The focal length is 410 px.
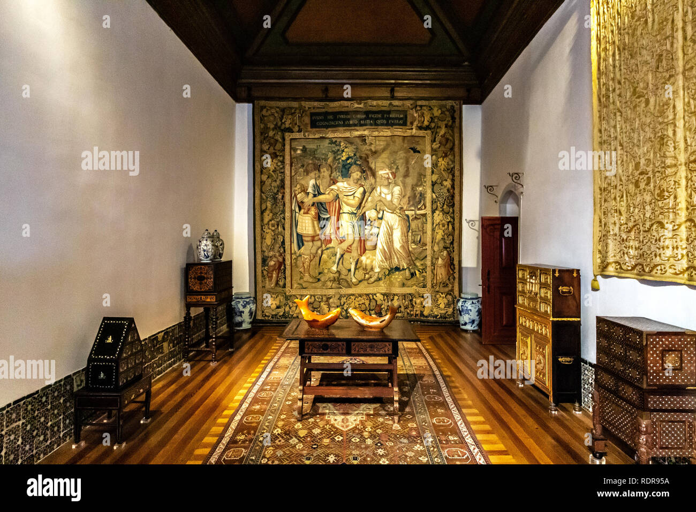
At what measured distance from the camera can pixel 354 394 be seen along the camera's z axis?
450 cm

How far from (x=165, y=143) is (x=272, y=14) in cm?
444

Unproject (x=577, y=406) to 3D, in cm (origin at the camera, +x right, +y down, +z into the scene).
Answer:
(253, 166, 453)

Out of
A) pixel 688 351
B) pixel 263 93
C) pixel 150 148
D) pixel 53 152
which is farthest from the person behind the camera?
pixel 263 93

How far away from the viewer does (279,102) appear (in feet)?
30.3

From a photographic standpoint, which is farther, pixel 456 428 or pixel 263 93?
pixel 263 93

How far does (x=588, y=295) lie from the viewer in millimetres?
4582

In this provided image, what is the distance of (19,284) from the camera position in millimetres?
3213

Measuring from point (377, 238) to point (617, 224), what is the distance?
5.55 metres

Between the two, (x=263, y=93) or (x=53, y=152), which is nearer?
(x=53, y=152)

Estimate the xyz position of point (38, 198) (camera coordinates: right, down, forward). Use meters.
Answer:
(-2.56, -0.47, 3.40)

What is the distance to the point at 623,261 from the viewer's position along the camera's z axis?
3.92 meters

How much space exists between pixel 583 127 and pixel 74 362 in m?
5.84

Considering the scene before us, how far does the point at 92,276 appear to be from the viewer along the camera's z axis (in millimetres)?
4113

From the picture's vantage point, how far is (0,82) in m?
3.03

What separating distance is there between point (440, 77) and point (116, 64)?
6.73m

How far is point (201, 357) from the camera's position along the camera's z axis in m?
6.60

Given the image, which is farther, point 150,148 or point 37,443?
point 150,148

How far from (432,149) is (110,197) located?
22.2 feet

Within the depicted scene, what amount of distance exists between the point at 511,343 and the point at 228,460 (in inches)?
225

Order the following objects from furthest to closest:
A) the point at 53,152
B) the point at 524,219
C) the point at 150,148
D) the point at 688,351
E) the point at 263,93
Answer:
1. the point at 263,93
2. the point at 524,219
3. the point at 150,148
4. the point at 53,152
5. the point at 688,351

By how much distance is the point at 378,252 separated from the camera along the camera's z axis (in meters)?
9.20

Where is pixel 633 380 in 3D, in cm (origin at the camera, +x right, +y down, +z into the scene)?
(216, 94, 312)
